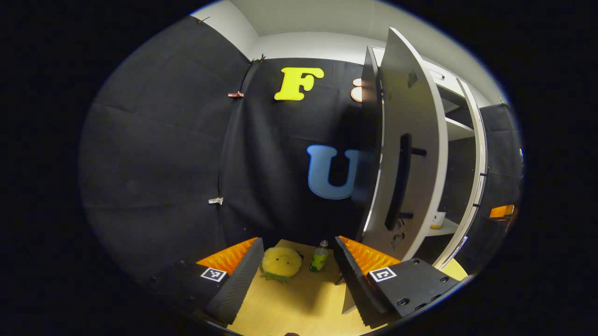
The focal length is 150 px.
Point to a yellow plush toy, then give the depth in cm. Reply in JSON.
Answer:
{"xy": [281, 263], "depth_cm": 48.7}

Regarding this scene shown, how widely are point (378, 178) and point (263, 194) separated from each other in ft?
2.14

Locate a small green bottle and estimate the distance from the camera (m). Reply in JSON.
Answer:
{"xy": [319, 257], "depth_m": 0.521}

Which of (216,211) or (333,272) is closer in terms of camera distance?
(333,272)

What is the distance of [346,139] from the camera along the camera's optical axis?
0.75 meters

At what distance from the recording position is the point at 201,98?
55.0 centimetres

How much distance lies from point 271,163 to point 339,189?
1.335 feet

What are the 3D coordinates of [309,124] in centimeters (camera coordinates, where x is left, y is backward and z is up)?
(-5.9, -78.9, 27.8)

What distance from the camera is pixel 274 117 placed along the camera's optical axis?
0.82 meters

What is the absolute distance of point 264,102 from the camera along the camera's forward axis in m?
0.83

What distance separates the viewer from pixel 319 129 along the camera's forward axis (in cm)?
77.9

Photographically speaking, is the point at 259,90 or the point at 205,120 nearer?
the point at 205,120

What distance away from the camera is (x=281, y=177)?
82.5cm

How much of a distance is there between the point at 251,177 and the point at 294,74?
31.72 inches

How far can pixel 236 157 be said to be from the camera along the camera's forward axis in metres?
0.83

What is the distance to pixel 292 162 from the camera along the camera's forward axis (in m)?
0.81

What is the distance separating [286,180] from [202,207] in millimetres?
505

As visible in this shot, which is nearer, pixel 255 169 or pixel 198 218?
pixel 198 218

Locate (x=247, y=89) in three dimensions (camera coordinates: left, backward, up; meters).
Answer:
(0.347, -0.840, 0.617)
